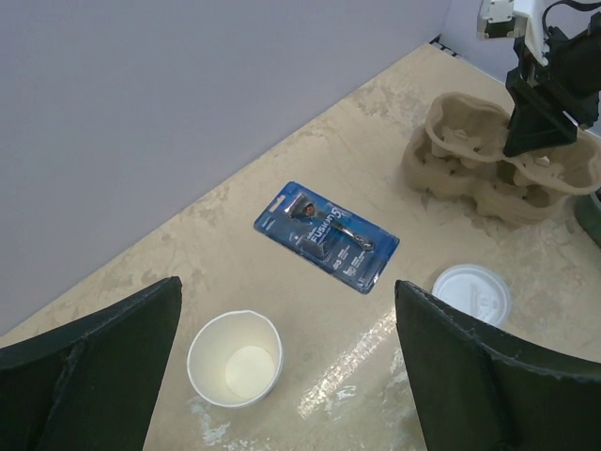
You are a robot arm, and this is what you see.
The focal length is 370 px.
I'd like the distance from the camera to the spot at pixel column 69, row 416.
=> 7.7 cm
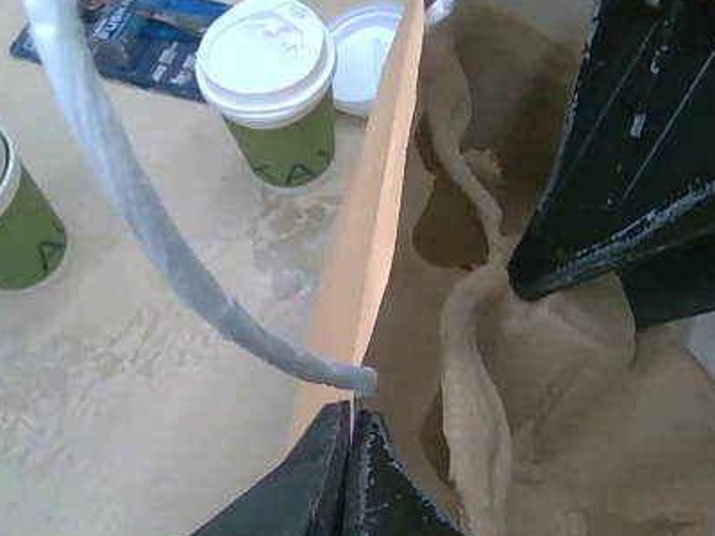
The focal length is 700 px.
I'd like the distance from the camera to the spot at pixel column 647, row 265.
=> 18.2 cm
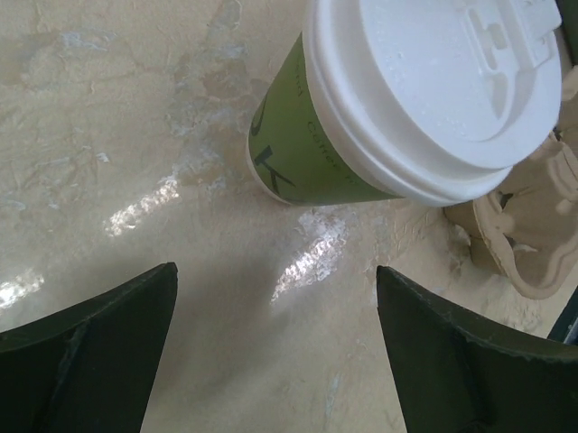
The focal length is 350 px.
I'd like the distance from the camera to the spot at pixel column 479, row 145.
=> 9.7 cm
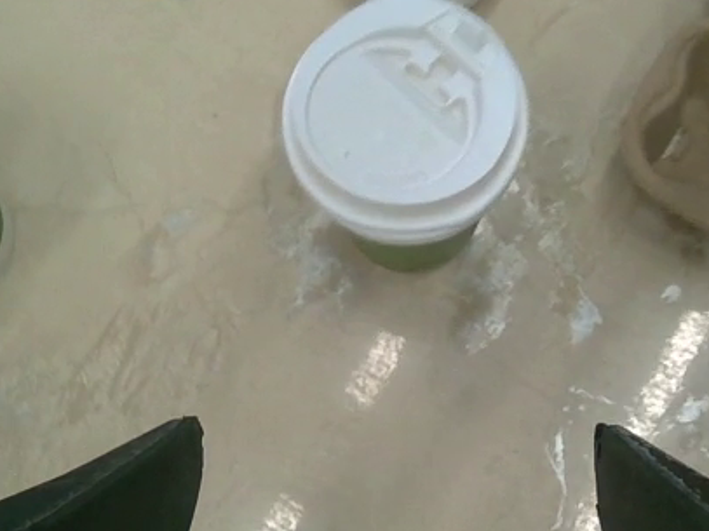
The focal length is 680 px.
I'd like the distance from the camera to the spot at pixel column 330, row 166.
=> 23.4 cm
